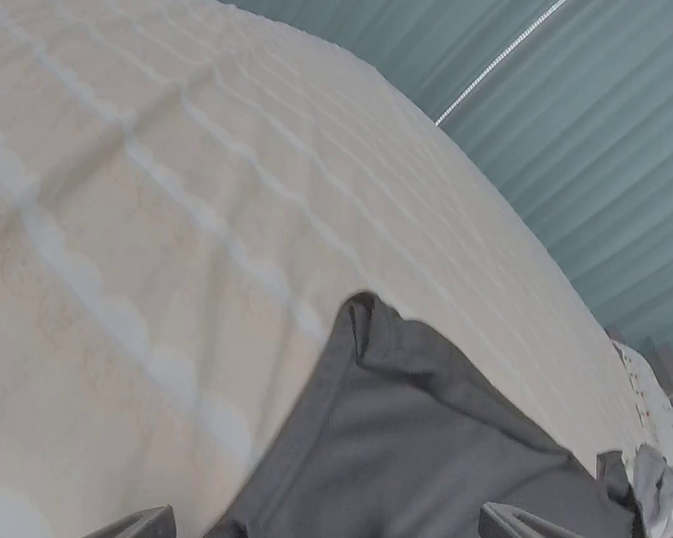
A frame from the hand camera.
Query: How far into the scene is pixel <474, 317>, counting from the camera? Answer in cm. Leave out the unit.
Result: 31.6
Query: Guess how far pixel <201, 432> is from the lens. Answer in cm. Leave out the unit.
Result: 10.5
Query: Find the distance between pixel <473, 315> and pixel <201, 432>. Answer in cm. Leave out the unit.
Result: 28.1
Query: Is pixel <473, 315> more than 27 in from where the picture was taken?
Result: No
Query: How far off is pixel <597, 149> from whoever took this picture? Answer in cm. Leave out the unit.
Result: 123.4
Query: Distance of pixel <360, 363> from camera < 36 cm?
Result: Yes
